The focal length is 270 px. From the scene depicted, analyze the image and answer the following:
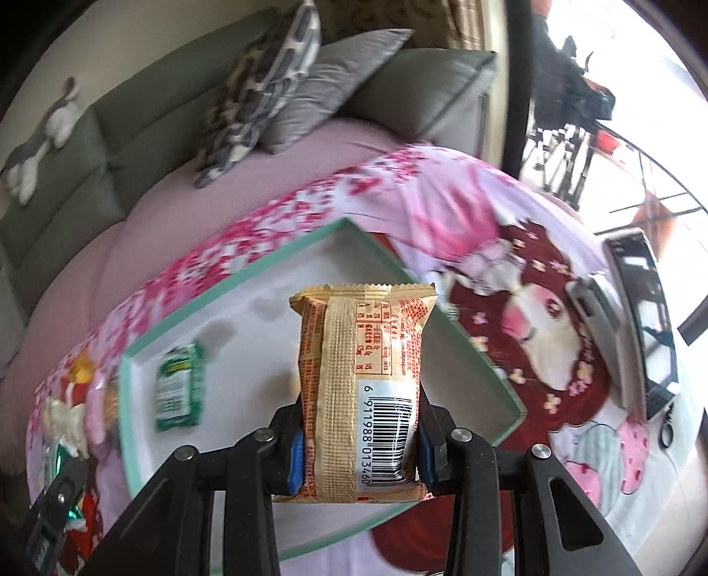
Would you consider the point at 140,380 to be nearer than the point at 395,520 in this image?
No

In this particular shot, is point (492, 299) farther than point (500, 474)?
Yes

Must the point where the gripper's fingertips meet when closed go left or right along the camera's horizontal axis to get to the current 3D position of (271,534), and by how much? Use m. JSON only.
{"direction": "left", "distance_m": 0.021}

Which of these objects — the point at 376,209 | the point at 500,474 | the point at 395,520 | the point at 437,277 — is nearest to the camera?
the point at 500,474

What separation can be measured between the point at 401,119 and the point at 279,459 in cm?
54.8

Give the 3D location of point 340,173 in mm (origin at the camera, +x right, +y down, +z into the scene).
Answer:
(-28, -210, 372)

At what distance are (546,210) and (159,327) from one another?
0.464m

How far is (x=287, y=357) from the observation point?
8.41 inches

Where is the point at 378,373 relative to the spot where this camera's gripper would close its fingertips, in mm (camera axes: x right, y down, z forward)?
(5, -17, -42)

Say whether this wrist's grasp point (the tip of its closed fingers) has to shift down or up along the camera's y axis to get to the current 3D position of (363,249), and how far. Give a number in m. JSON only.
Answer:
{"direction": "up", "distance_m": 0.096}

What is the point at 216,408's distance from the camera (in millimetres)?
196

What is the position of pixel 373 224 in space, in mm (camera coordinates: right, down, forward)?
(16, -97, 293)

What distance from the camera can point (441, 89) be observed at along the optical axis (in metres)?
0.367

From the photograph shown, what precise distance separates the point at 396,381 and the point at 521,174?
44.25 inches

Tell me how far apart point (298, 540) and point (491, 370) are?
17.2 centimetres

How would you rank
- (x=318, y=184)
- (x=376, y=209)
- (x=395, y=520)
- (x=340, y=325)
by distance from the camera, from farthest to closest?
1. (x=318, y=184)
2. (x=376, y=209)
3. (x=395, y=520)
4. (x=340, y=325)

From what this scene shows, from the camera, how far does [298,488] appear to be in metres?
0.069

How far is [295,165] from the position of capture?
0.404m

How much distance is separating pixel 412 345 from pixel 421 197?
265 millimetres

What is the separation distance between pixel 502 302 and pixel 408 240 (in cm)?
11.3

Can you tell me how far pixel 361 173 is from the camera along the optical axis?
354 millimetres

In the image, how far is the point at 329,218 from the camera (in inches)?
12.32

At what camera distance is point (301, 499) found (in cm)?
7.7

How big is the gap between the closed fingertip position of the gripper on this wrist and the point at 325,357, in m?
0.046

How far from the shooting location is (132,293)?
331 mm

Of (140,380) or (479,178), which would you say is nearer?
(140,380)

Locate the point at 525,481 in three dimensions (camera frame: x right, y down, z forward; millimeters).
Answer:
(49, 50, 58)
